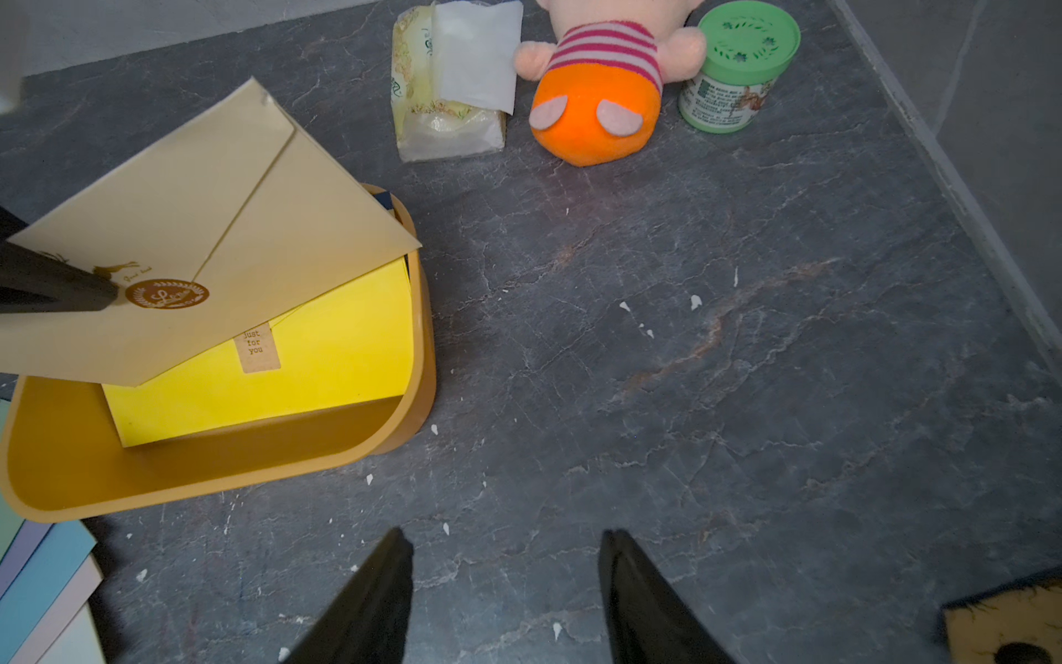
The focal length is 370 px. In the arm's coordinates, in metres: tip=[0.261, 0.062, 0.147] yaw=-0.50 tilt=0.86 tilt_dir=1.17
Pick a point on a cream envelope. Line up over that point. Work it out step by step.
Cream envelope: pixel (230, 224)
Where the gripper would land: (539, 516)
Offset right in the image ≈ -0.121 m
Offset up in the image ≈ 0.108 m
Image right, in the arm's axes = (cos(yaw), sin(yaw)) = (cos(-0.50), sin(-0.50)) = (0.878, -0.479)
Image up, in the arm's axes = (-sin(yaw), cos(yaw)) = (0.479, 0.878)
Move = offset right × image right + offset up × image up = -0.121 × (0.878, -0.479) + 0.108 × (0.479, 0.878) = (-0.055, 0.153) m
Goal = tip + move = (0.261, 0.062) + (-0.055, 0.153) = (0.206, 0.215) m
Distance to move = √((-0.055)² + 0.153²) = 0.163 m
Lined up to begin with (within 0.02 m)? 0.163 ≥ 0.02, so no
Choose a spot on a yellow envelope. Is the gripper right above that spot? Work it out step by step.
Yellow envelope: pixel (344, 340)
Where the gripper would land: (539, 516)
Offset right in the image ≈ -0.118 m
Offset up in the image ≈ 0.094 m
Image right, in the arm's axes = (cos(yaw), sin(yaw)) = (cos(-0.50), sin(-0.50)) = (0.878, -0.479)
Image up, in the arm's axes = (-sin(yaw), cos(yaw)) = (0.479, 0.878)
Move = offset right × image right + offset up × image up = -0.118 × (0.878, -0.479) + 0.094 × (0.479, 0.878) = (-0.059, 0.139) m
Goal = tip + move = (0.261, 0.062) + (-0.059, 0.139) = (0.202, 0.201) m
Distance to move = √((-0.059)² + 0.139²) = 0.151 m
Lined up (within 0.02 m)? 0.151 ≥ 0.02, so no
